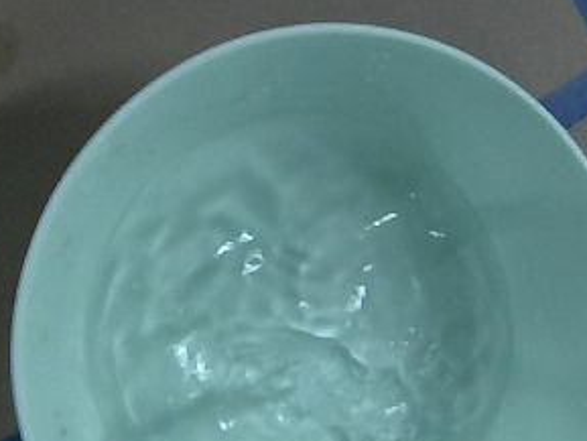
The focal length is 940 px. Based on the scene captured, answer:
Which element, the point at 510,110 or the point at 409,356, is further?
the point at 409,356

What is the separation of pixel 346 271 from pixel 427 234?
0.067ft

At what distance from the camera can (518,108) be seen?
0.596 feet

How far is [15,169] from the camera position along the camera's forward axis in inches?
8.19

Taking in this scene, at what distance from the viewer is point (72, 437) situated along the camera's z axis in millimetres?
179

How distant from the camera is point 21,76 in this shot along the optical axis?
21.0 cm

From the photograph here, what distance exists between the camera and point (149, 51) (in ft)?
0.70

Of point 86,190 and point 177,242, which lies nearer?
point 86,190

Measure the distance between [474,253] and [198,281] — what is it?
0.206 feet

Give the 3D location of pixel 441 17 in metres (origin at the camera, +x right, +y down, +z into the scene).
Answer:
(0.035, -0.048, 0.228)

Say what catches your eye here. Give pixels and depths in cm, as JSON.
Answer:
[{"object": "bowl", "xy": [61, 289], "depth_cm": 17.8}]

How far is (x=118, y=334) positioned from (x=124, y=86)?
0.182ft

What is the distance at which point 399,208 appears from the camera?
214 millimetres

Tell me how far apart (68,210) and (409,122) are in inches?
2.84

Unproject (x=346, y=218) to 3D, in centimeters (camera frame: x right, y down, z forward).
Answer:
(1.2, 0.0, 21.4)

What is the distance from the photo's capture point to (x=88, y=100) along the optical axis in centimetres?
21.2

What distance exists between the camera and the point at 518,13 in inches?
9.12
